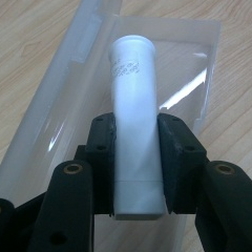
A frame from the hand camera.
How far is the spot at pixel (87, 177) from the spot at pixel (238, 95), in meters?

It's about 0.121m.

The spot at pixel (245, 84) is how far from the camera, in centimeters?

Its depth is about 15.1cm.

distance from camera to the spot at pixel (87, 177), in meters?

It's about 0.068m away.

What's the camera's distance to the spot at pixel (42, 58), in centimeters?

That's 19.0cm.

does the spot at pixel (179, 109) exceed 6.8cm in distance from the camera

yes

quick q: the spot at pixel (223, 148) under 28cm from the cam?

yes

